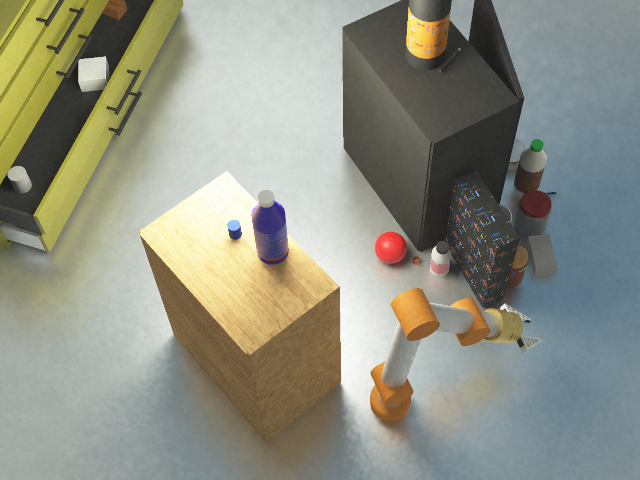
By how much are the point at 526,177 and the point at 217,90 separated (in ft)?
2.888

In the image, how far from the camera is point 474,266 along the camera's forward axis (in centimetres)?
243.2

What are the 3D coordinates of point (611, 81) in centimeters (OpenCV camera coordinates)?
(79.8, -43.4, 283.3)

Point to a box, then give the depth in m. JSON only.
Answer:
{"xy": [480, 238], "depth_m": 2.321}

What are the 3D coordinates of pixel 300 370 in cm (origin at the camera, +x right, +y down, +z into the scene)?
(-4.1, 27.3, 216.7)

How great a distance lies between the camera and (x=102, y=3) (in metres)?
2.717

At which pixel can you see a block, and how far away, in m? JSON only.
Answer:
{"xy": [541, 255], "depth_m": 2.524}

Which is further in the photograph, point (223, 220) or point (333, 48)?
point (333, 48)

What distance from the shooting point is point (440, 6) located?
2.111 m

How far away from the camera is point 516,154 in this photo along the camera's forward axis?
2675 mm

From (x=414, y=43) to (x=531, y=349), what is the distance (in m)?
0.770

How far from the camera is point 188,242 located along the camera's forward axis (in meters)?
2.055

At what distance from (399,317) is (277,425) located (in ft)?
1.557

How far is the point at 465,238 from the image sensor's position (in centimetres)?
241.7

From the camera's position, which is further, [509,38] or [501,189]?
[509,38]

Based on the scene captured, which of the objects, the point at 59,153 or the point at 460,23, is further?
the point at 460,23

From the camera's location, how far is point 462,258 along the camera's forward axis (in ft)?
8.180

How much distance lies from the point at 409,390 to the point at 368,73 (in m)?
0.710

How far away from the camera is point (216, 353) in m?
2.167
